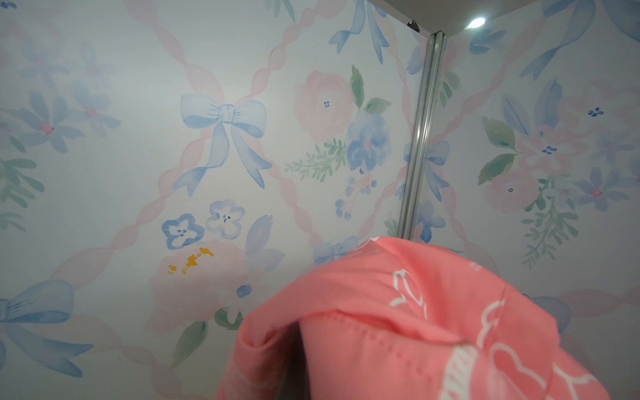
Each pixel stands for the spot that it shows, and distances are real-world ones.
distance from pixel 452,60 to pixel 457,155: 24.0 cm
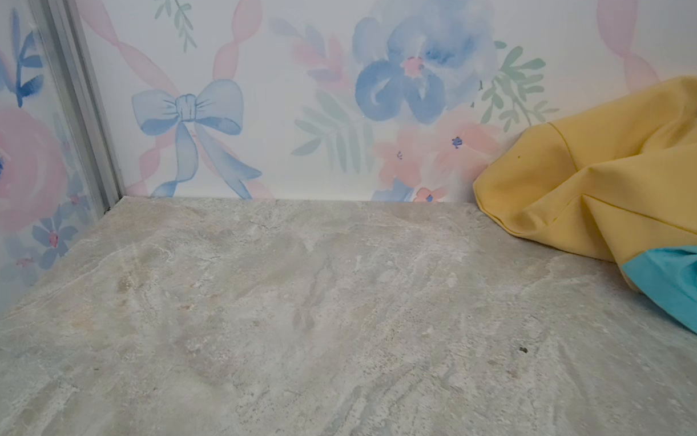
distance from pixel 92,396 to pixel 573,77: 53.8 cm
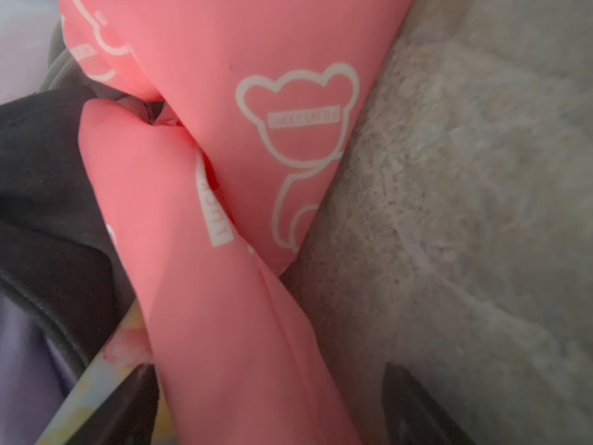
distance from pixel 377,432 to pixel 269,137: 9.8 cm
